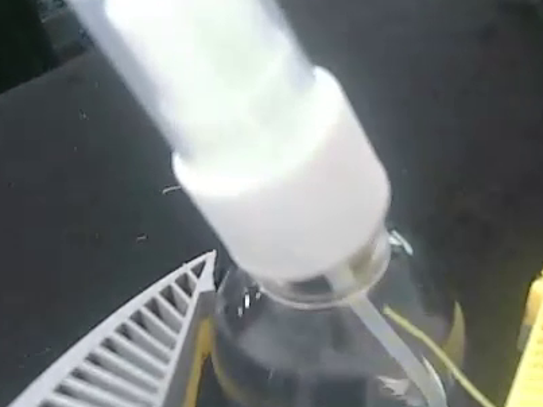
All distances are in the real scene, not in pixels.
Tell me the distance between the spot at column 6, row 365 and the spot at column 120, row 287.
0.048 meters
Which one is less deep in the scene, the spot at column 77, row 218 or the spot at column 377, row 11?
the spot at column 77, row 218
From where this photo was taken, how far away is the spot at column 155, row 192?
0.288 meters
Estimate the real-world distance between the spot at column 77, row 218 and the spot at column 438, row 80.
0.190 meters
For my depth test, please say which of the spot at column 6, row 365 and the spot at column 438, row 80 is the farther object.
the spot at column 438, row 80
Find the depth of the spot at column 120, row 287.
0.247 meters
